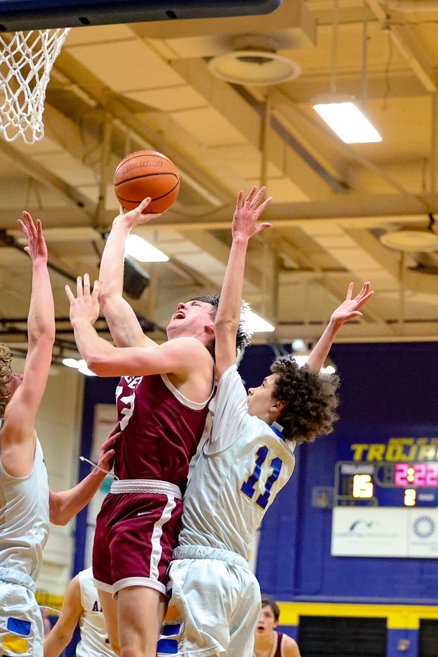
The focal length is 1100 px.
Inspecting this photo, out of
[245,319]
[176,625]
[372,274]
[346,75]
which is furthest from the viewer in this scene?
[372,274]

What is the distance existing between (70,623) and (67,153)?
8106 mm

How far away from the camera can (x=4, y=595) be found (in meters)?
4.29

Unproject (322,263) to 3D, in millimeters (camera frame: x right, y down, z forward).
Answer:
(1642, -1038, 17506)

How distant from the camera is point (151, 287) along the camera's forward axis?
16.8 m

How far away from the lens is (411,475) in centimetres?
1839

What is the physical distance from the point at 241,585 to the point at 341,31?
8268 millimetres

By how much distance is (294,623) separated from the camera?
18490mm

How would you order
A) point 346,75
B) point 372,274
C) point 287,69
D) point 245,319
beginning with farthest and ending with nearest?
point 372,274, point 346,75, point 287,69, point 245,319

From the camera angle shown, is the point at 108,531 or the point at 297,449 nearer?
the point at 108,531

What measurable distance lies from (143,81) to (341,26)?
2.09 meters

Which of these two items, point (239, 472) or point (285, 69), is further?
point (285, 69)

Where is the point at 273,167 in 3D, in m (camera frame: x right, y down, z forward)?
(0.66, -1.98, 13.49)

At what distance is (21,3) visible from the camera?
13.9 feet

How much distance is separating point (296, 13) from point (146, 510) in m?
6.83

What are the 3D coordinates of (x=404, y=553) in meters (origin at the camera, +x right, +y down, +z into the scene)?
(3.04, 3.69, 18.21)

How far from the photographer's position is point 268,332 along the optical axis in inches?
681

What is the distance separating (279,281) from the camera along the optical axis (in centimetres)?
1828

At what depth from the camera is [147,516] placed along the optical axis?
13.2 ft

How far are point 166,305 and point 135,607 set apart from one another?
15.0 m

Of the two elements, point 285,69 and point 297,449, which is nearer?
point 285,69

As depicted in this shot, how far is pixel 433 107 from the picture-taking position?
11800 millimetres

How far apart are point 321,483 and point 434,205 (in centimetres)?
843
